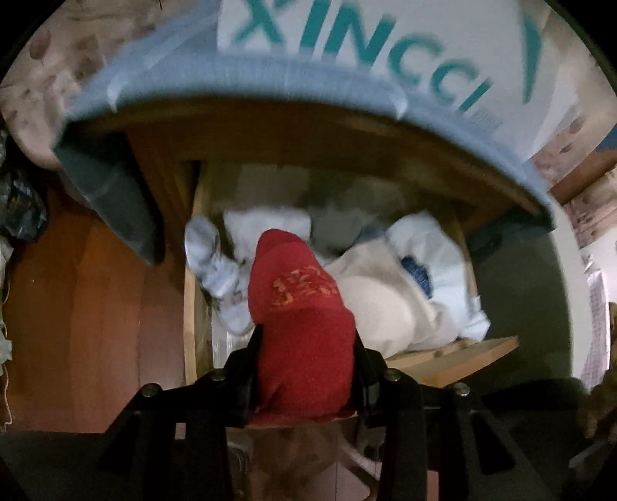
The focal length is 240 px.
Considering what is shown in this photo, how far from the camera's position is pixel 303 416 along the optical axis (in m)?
0.075

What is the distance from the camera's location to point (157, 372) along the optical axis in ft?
1.353

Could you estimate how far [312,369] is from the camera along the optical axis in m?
0.080

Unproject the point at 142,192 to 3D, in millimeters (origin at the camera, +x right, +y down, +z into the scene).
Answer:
(-151, -68, 175)

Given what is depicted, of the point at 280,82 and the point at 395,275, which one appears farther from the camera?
the point at 395,275

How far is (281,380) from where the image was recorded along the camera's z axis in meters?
0.079

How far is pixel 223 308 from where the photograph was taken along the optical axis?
0.215 m

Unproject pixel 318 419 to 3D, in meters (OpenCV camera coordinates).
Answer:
(0.006, 0.059, 0.077)

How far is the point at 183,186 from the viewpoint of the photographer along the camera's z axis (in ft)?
0.625

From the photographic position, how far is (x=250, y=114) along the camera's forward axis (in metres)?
0.085

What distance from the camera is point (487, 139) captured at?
0.104 m

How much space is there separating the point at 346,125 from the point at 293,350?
0.100 meters

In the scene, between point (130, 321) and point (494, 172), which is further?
point (130, 321)

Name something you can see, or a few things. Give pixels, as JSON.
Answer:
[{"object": "open drawer", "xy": [455, 355]}]

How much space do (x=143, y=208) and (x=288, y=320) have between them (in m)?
0.194

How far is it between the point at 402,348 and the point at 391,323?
41 mm

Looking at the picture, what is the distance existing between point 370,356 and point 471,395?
0.045 m

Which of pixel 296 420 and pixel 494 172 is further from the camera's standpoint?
pixel 494 172
